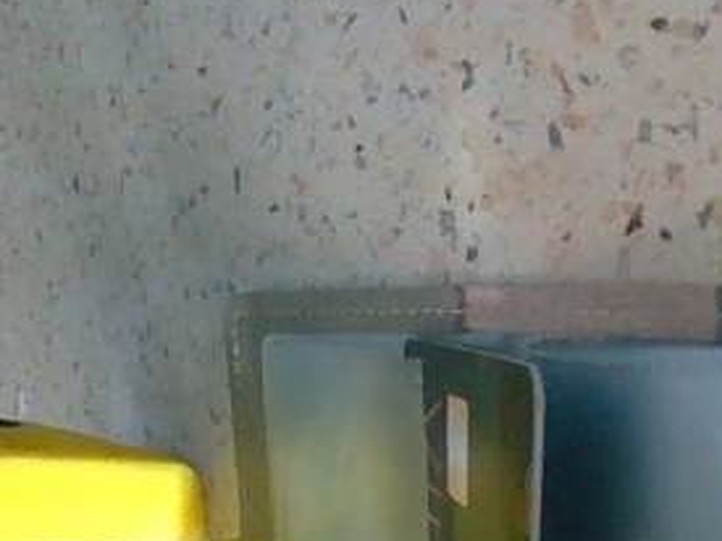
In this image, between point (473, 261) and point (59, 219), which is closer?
point (473, 261)

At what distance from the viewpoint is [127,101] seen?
0.697 feet

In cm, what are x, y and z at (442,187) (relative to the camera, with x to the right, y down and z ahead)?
(1.0, -1.0, 13.2)

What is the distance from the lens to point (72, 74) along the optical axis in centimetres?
23.7

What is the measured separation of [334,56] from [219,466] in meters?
0.08

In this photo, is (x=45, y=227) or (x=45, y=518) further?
(x=45, y=227)

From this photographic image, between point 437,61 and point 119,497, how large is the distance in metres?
0.10

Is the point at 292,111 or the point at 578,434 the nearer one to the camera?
the point at 578,434

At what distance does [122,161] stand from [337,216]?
0.08 m

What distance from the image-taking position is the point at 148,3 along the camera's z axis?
7.98 inches

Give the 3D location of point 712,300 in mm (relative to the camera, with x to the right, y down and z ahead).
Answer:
(34, 3, 97)

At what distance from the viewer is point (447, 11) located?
131 mm

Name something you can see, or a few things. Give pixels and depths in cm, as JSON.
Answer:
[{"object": "credit card", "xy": [484, 537], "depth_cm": 9.9}]

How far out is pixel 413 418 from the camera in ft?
0.42

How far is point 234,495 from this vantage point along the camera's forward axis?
0.592ft

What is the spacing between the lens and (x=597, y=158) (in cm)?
11.0

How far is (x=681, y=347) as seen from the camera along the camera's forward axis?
0.298ft

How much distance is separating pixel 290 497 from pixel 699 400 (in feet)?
0.29
